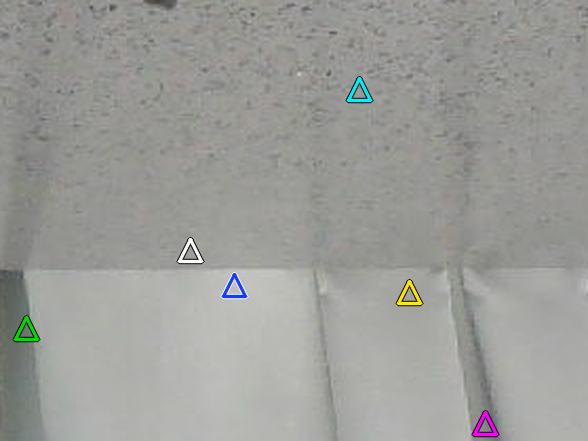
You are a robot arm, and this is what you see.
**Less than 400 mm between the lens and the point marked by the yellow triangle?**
No.

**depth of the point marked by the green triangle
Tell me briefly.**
That's 682 mm.

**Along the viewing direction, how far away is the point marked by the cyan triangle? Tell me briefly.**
Roughly 414 mm from the viewpoint.

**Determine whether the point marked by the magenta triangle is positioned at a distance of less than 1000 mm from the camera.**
Yes.

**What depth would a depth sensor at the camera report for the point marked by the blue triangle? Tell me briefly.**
I'd say 693 mm.

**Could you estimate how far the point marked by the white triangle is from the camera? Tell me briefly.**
Its depth is about 643 mm.

